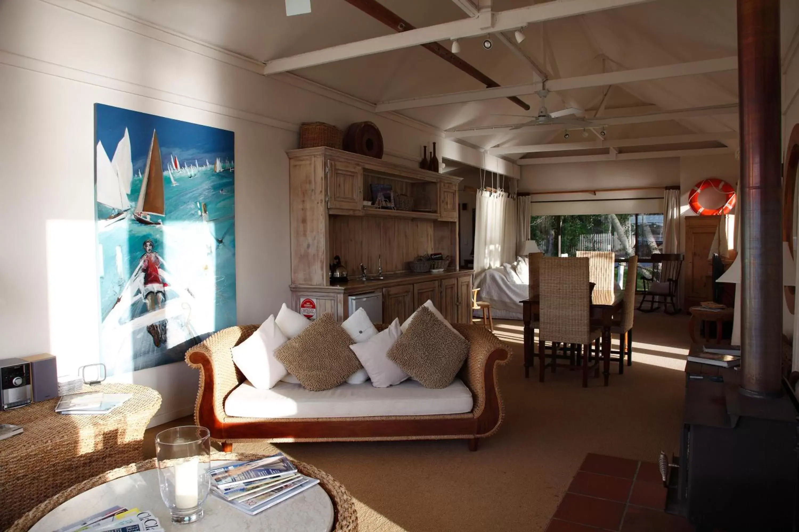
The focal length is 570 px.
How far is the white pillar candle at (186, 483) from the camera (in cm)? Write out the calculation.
Endpoints: (186, 460), (185, 509)
True size ~ 15.6 cm
Apparent size = sqrt((186 - 185)**2 + (509 - 460)**2) = 49 px
Distance = focal length * true size / apparent size = 570 * 15.6 / 49 = 181.5 cm
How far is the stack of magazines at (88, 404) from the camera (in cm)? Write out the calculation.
Endpoints: (58, 401), (127, 401)
True size ~ 35.7 cm
Apparent size = 127 - 58 = 69 px
Distance = focal length * true size / apparent size = 570 * 35.7 / 69 = 294.9 cm
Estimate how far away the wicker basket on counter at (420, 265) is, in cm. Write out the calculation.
Endpoints: (407, 265), (431, 265)
True size ~ 27.5 cm
Apparent size = 431 - 407 = 24 px
Distance = focal length * true size / apparent size = 570 * 27.5 / 24 = 653.1 cm
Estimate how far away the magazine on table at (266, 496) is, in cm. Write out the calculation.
Endpoints: (225, 499), (319, 481)
True size ~ 33.4 cm
Apparent size = sqrt((319 - 225)**2 + (499 - 481)**2) = 96 px
Distance = focal length * true size / apparent size = 570 * 33.4 / 96 = 198.3 cm
